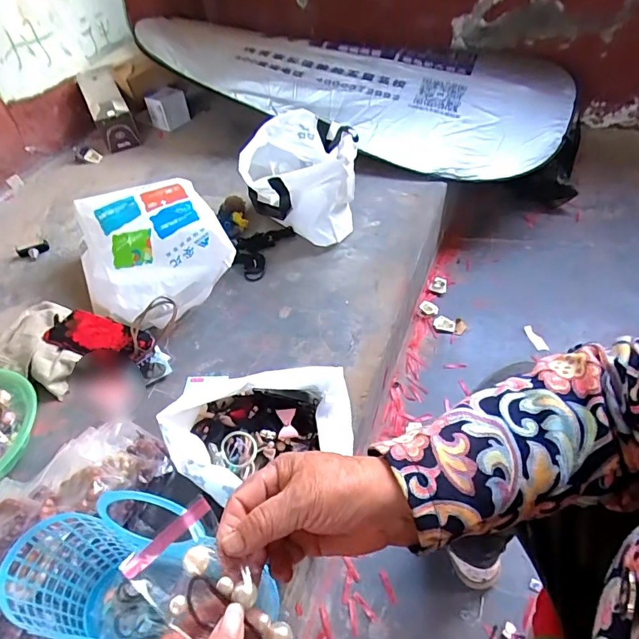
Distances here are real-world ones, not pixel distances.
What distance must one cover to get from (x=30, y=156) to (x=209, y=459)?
130.1 centimetres

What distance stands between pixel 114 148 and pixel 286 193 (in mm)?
863

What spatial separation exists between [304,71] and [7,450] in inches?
56.65

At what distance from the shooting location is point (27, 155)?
4.529 ft

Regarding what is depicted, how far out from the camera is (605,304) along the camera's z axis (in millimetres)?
1100

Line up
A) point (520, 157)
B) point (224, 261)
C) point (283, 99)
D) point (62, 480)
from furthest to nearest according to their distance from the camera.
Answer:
point (283, 99) > point (520, 157) > point (224, 261) > point (62, 480)

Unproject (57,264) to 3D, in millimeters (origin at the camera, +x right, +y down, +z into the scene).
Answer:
(-620, -130, 1050)

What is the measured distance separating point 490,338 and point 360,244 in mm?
386

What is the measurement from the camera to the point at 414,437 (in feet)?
1.024

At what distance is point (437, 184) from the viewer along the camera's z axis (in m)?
1.192

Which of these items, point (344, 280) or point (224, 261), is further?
point (344, 280)

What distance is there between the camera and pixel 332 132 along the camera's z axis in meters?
1.013

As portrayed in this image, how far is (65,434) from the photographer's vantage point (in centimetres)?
74.4

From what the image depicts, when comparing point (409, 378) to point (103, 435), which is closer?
point (103, 435)

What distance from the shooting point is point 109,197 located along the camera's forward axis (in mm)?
1004

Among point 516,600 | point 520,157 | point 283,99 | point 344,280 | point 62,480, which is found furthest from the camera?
point 283,99

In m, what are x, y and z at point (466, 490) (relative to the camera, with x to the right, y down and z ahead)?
(0.095, 0.110, 0.286)

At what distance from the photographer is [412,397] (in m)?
0.975

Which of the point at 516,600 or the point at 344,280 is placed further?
the point at 344,280

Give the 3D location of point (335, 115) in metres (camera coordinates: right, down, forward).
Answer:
(0.050, -0.648, 1.408)

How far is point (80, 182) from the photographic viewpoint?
1.428 meters

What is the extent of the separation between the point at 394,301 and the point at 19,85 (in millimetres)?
1323

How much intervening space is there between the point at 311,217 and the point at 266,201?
0.120 meters
